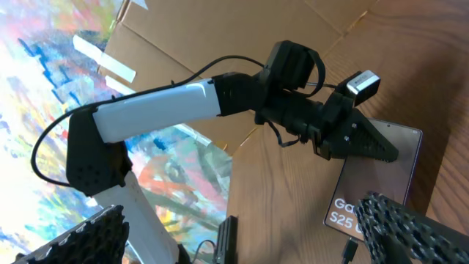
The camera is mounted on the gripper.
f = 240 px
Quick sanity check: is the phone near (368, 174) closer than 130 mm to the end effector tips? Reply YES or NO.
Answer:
NO
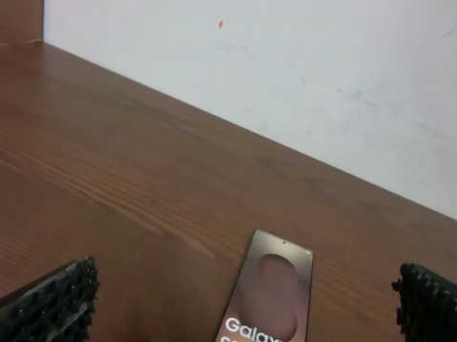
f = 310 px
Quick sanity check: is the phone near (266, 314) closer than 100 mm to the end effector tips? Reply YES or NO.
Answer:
NO
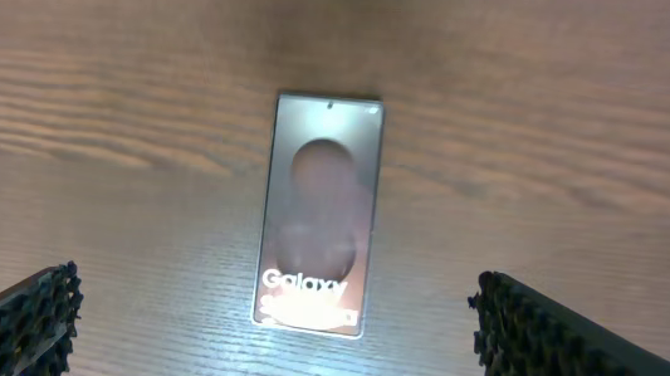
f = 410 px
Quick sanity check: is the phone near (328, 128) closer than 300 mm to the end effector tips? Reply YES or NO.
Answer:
YES
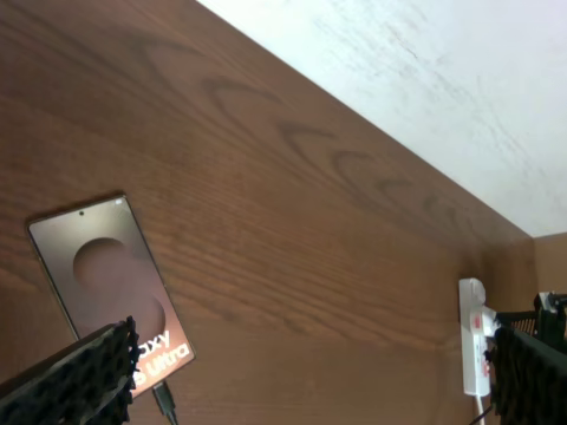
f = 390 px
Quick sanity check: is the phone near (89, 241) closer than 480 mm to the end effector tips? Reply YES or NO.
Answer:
YES
